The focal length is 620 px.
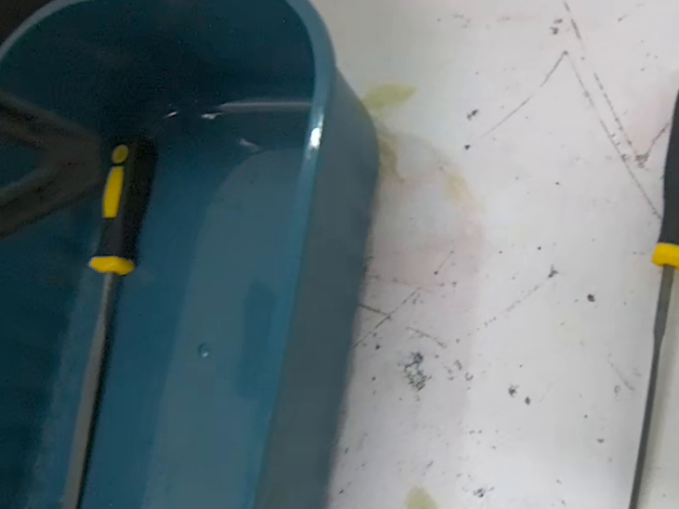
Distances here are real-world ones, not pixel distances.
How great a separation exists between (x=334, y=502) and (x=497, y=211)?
0.120m

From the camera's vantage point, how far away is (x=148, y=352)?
29.9 cm

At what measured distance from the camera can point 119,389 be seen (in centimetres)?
30.0

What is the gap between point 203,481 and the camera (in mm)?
268

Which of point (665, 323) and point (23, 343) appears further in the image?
point (23, 343)

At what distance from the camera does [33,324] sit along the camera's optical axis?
0.304 metres

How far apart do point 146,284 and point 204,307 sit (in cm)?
3.4

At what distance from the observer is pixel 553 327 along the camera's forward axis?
0.215 metres

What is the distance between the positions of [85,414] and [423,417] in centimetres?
15.3

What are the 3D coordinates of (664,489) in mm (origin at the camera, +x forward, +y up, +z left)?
(183, -71, -106)

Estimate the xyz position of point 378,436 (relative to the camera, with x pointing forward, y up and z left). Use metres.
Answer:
(0.239, -0.064, -0.017)

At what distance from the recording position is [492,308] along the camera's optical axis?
22.9 cm

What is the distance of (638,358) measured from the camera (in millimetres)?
198

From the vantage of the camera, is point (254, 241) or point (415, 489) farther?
point (254, 241)

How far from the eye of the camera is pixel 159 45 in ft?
0.939

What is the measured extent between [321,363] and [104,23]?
6.25 inches

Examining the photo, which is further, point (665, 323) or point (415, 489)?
point (415, 489)

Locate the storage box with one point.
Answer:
(279, 223)
